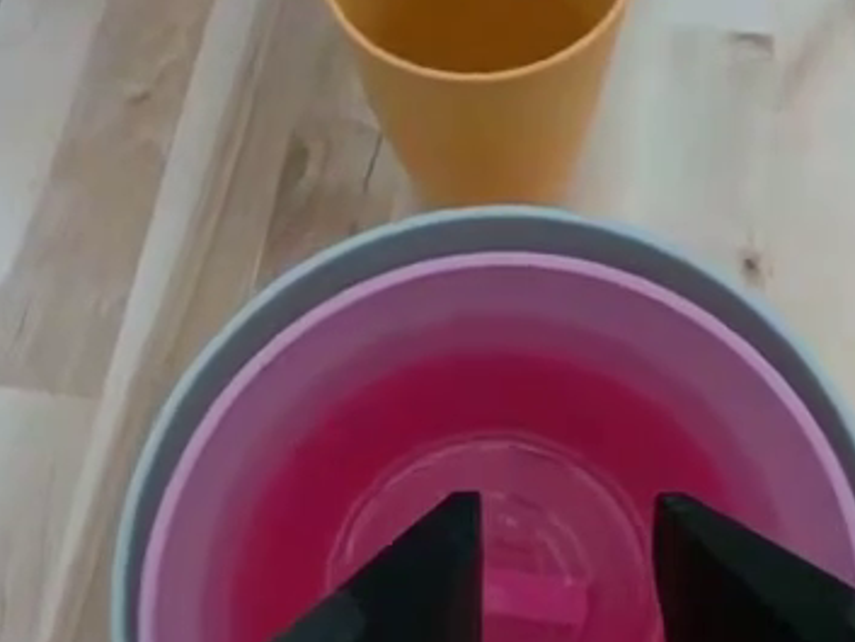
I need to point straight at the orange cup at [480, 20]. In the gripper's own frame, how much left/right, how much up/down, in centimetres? 1.5 left; 7.8 up
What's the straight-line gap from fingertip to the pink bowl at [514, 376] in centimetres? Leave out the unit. 9.0
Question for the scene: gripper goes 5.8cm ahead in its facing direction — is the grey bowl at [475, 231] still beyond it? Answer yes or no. Yes.
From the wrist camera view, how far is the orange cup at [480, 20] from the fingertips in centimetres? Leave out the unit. 19.2
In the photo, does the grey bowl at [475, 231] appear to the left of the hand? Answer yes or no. Yes.
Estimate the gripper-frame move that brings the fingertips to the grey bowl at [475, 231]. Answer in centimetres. 1.5 left; 2.5 up; 8.9 forward
